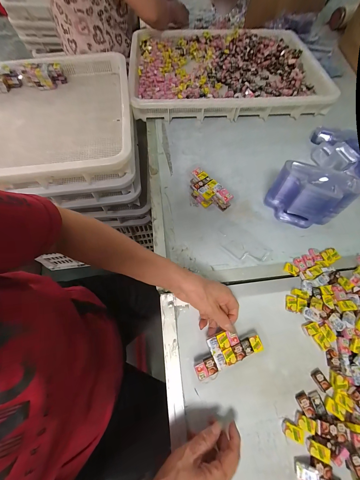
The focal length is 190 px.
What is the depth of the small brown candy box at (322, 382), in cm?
31.0
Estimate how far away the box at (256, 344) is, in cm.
32.8
